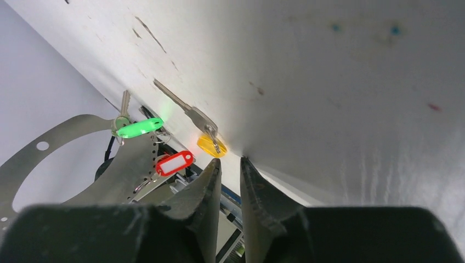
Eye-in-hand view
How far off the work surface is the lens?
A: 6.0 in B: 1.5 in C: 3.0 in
B
